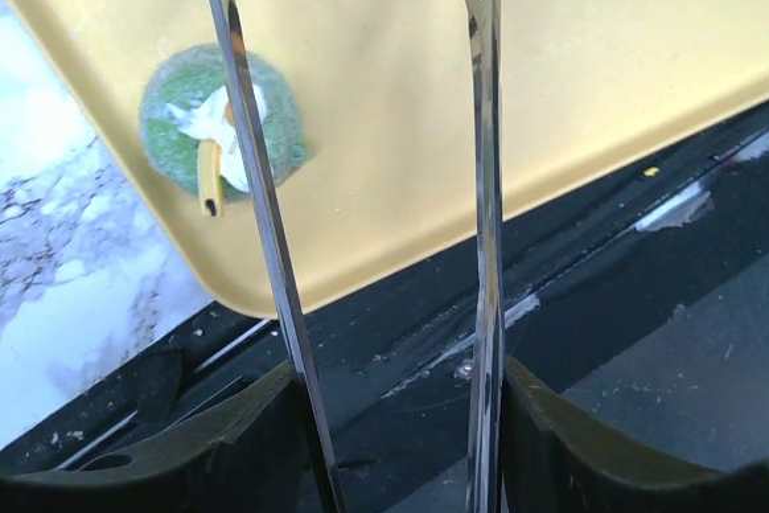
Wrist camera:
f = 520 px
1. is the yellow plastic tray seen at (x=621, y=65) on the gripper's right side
Yes.
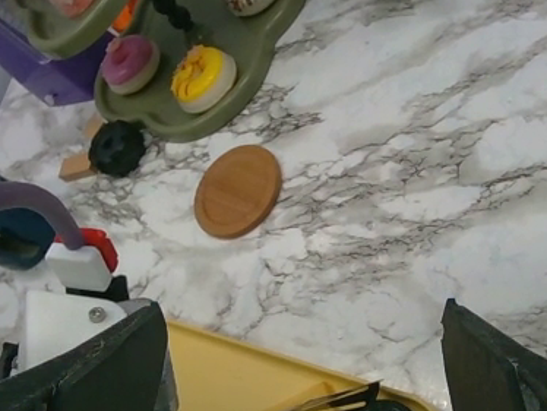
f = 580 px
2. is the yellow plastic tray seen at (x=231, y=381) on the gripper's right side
No.
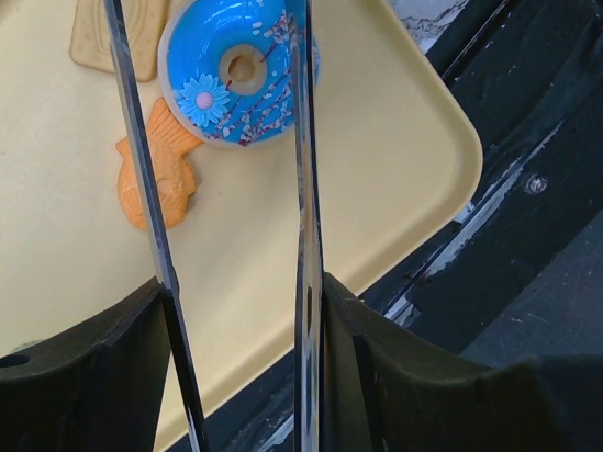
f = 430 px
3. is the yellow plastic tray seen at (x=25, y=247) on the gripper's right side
No.
